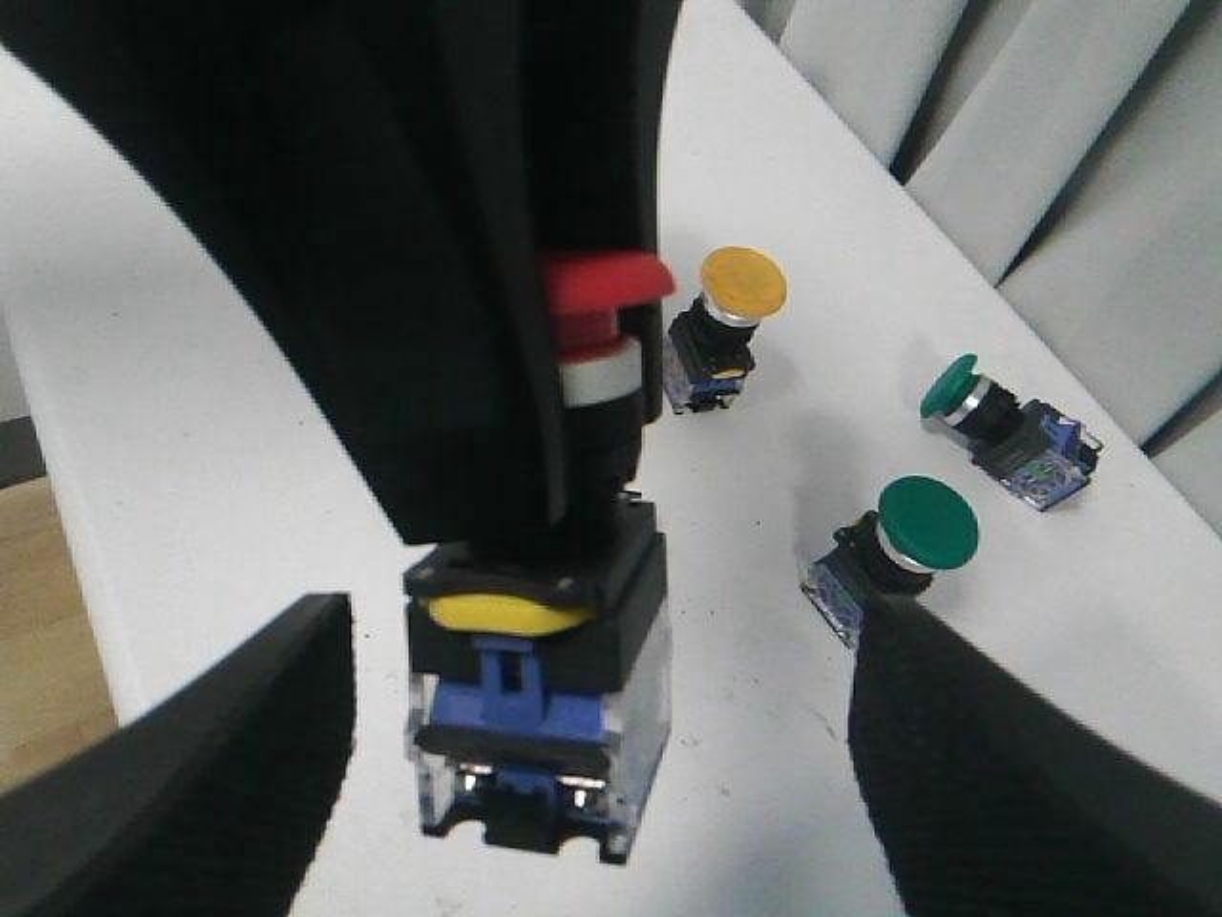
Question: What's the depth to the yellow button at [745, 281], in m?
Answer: 0.400 m

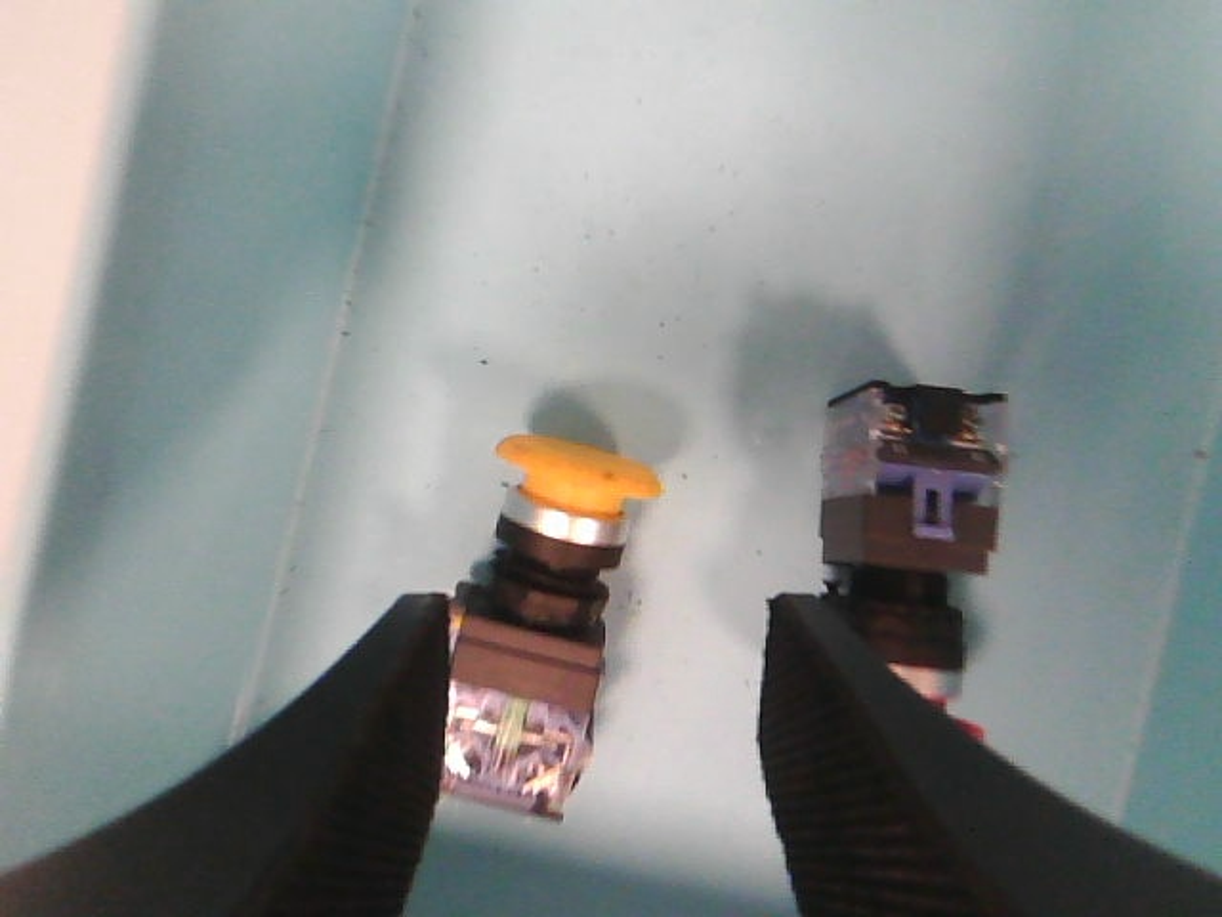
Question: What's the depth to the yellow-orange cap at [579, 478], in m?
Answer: 0.198 m

